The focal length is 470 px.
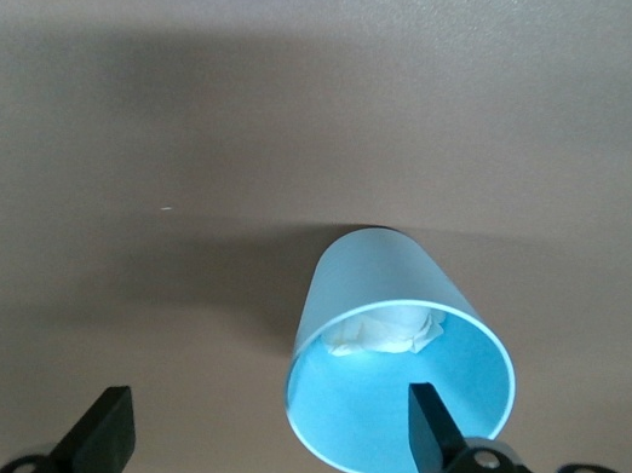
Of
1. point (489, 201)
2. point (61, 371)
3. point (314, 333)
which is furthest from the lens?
point (61, 371)

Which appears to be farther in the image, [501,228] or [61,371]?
[61,371]

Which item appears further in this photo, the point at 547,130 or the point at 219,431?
the point at 219,431

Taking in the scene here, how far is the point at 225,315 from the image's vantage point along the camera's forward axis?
0.24 m

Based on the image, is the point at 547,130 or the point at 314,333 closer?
the point at 314,333

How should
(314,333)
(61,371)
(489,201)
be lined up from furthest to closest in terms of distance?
1. (61,371)
2. (489,201)
3. (314,333)

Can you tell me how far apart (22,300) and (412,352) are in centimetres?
19.7

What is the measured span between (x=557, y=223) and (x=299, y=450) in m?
0.19

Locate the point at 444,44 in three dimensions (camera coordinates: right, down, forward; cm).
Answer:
(5.1, -7.7, 18.5)

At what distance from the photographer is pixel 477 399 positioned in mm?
171

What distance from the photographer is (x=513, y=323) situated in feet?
0.79

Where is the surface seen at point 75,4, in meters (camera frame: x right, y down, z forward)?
(-0.096, -0.093, 0.179)

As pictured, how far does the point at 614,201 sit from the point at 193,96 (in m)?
0.19

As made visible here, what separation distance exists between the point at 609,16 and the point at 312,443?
19.8 cm

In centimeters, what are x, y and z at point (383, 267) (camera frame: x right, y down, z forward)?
(2.4, 1.1, 16.9)

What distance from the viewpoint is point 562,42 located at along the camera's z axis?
0.604ft

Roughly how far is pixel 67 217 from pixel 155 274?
49 mm

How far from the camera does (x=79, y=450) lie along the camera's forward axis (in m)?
0.11

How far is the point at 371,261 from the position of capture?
176 millimetres

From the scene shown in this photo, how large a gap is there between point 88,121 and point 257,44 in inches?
3.19

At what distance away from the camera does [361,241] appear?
0.20 m

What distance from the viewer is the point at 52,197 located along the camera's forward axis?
21.4 centimetres

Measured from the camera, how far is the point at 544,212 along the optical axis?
8.44 inches
